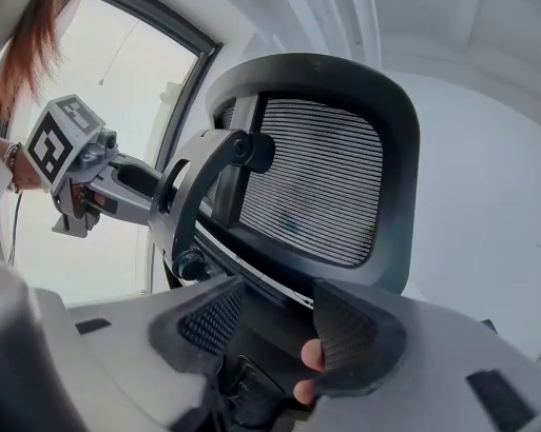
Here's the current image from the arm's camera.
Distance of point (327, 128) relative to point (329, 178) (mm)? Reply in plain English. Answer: From point (329, 178) to point (327, 128) it is 37 millimetres.
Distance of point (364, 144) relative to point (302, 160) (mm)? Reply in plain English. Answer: From point (302, 160) to point (364, 144) it is 47 millimetres.
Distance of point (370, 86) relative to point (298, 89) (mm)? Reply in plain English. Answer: From point (298, 89) to point (370, 86) it is 51 millimetres.
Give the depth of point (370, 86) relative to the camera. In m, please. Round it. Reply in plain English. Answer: The z-distance from the camera to point (370, 86) is 0.08 metres.
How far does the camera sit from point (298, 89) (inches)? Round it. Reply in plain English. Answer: Relative to the camera, point (298, 89) sits at a depth of 4 inches.
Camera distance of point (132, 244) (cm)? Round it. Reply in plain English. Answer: From the lens, point (132, 244) is about 79 centimetres away.
